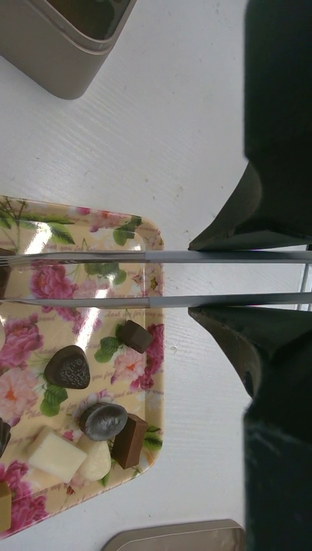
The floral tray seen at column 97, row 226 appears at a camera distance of 0.22 m.
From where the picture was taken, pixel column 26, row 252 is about 0.19 m away.
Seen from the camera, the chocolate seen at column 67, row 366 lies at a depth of 0.19 m.
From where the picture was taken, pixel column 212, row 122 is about 0.30 m away.
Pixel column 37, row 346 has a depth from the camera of 0.20 m.
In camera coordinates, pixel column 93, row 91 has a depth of 0.23 m.
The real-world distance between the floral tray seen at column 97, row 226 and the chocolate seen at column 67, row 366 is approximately 0.11 m.
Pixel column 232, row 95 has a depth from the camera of 0.32 m.
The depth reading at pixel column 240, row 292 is 0.32 m.
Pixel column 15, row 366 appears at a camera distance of 0.19 m.
